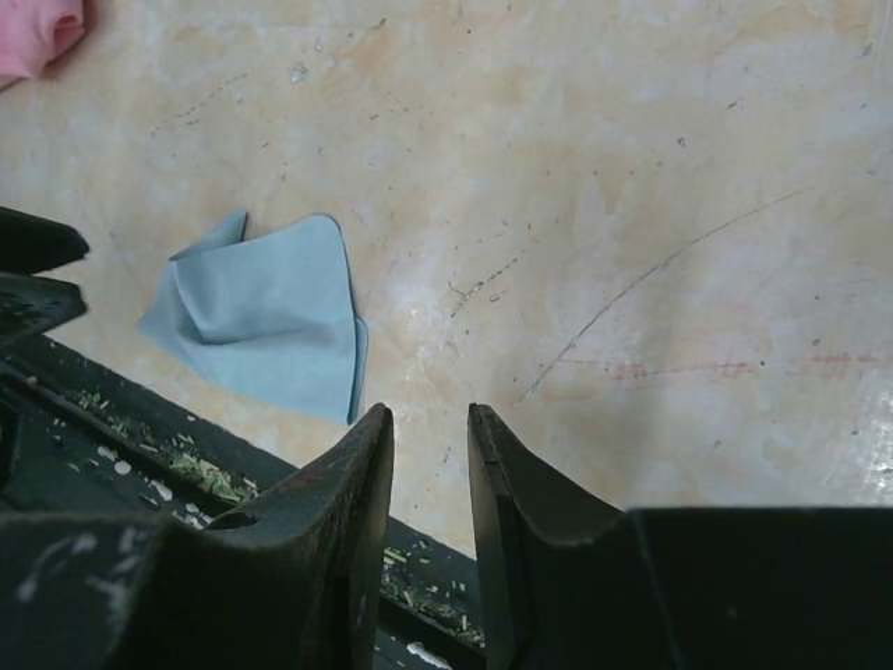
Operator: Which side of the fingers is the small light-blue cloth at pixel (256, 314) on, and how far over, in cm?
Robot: left 8.1 centimetres
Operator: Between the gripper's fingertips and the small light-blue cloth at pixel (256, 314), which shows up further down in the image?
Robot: the gripper's fingertips
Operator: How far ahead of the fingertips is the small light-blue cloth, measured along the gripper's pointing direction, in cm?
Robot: about 8.5 centimetres
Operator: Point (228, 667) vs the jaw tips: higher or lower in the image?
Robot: lower
